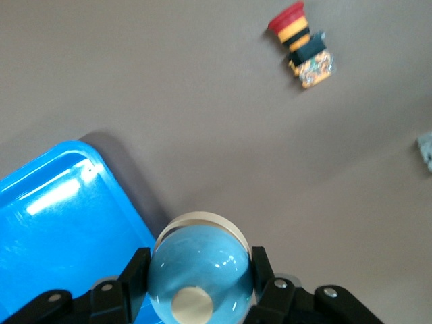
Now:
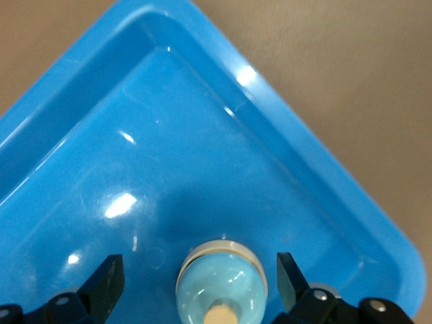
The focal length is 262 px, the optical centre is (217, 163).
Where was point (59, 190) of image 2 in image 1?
[20, 217]
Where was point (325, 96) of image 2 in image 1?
[173, 202]
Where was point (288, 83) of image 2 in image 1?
[154, 191]
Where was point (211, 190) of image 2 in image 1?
[103, 236]
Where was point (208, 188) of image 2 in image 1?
[102, 235]
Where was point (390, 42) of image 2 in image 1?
[214, 183]
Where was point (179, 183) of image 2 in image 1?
[87, 229]
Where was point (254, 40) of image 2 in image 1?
[139, 163]
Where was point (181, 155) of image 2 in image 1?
[89, 215]
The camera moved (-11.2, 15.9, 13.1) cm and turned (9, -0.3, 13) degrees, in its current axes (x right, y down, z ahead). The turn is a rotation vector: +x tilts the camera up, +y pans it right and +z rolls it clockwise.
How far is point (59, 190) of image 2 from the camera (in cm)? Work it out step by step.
Same point in image 1: (20, 217)
Lens distortion: small
Corrected for the turn = (20, 217) rotated by (-9, 0.3, -13) degrees = (33, 307)
Parallax in y = 307 − 190 = 117 px
Pixels from centre = 307 − 163 = 144 px
Depth = (focal length × move down − pixels from centre × move ahead) / parallax = (262 × 15.9 − 144 × 13.1) / 117 = (4165.8 − 1886.4) / 117 = 2279.4 / 117 = 19.5 cm
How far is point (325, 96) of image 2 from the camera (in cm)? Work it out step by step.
Same point in image 1: (173, 202)
Lens distortion: small
Corrected for the turn = (173, 202) rotated by (-9, 0.3, -13) degrees = (188, 254)
Parallax in y = 254 − 96 = 158 px
Pixels from centre = 254 − 163 = 91 px
Depth = (focal length × move down − pixels from centre × move ahead) / parallax = (262 × 15.9 − 91 × 13.1) / 158 = (4165.8 − 1192.1) / 158 = 2973.7 / 158 = 18.8 cm
